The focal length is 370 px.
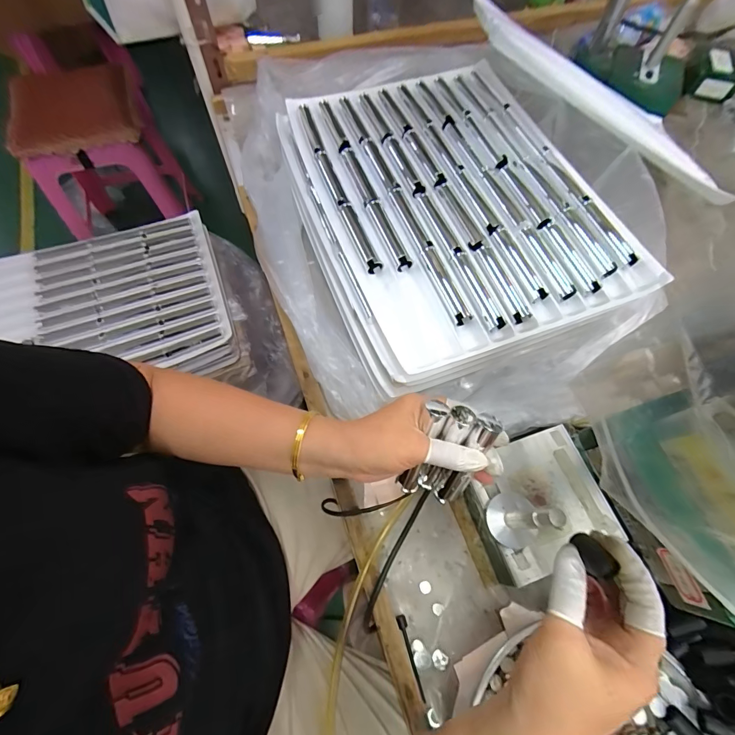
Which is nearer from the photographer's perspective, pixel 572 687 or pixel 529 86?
pixel 572 687

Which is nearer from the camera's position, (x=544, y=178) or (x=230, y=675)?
(x=230, y=675)

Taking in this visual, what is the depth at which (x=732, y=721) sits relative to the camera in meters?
0.30

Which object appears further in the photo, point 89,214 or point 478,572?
point 89,214

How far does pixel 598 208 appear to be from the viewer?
1.437 ft

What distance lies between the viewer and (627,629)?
0.731 ft

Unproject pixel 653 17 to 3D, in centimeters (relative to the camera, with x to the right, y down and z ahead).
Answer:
(56.3, -69.1, 72.5)

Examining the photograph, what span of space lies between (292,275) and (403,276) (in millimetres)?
137

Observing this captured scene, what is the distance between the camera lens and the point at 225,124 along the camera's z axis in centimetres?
67.2

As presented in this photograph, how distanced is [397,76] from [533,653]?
683 millimetres

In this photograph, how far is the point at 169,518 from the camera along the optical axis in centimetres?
27.0

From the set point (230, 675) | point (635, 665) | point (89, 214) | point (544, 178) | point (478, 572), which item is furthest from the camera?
point (89, 214)

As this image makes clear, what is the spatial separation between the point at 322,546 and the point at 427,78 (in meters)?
0.67

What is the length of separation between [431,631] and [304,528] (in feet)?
0.64

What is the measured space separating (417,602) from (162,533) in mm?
257

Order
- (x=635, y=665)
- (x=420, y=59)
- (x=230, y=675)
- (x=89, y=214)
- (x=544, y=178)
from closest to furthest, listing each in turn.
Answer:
(x=635, y=665), (x=230, y=675), (x=544, y=178), (x=420, y=59), (x=89, y=214)

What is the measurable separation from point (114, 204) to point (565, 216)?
1.67m

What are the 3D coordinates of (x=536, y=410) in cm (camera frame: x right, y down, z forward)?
(18.5, 4.8, 40.4)

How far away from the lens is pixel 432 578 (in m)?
0.38

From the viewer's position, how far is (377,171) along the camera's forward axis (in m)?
0.46

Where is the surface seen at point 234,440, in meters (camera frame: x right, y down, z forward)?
(-0.116, 0.064, 0.320)

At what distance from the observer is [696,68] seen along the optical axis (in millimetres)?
702

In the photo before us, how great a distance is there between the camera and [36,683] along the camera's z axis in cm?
18.1
